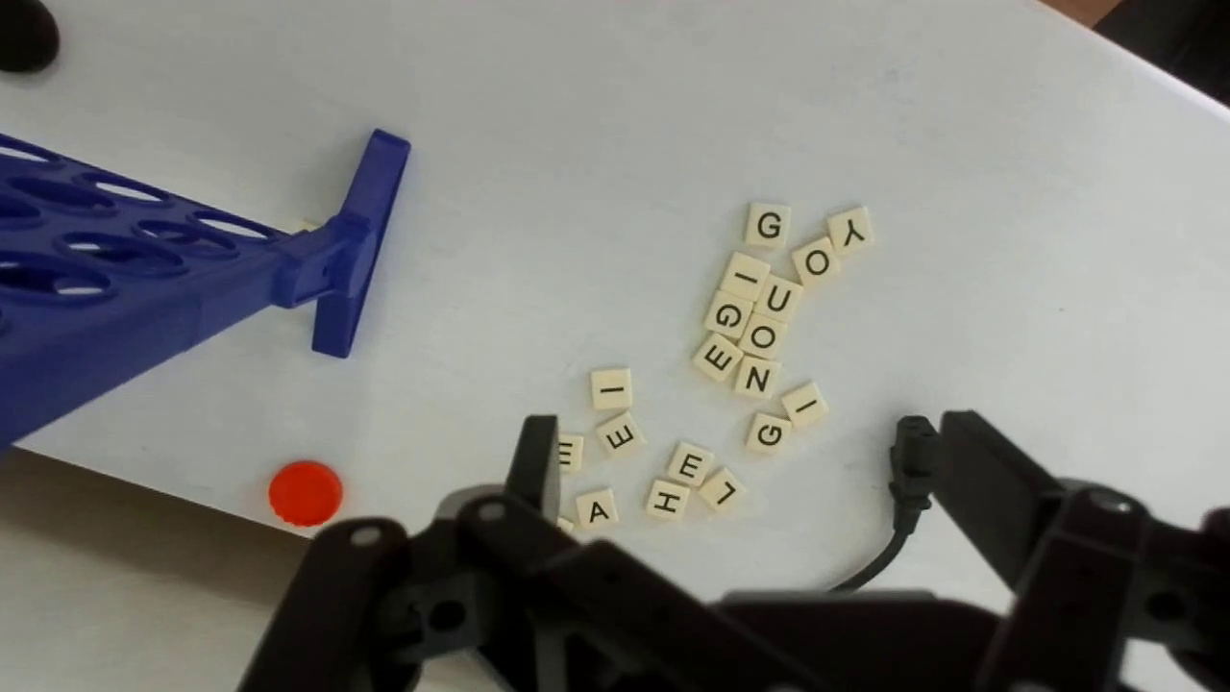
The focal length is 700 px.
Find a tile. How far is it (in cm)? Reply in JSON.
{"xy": [598, 510], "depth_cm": 35.0}
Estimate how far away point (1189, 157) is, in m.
0.32
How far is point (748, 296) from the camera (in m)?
0.32
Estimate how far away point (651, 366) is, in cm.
33.3
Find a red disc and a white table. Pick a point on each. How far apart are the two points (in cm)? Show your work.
Red disc: at (307, 494), depth: about 33.5 cm
White table: at (1056, 192), depth: about 32.4 cm
Gap in the image plane: about 37.6 cm
Depth gap = 33.5 - 32.4 = 1.1 cm
Straight-line distance = sqrt(gap in the image plane^2 + depth gap^2) = sqrt(37.6^2 + 1.1^2) = 37.6 cm
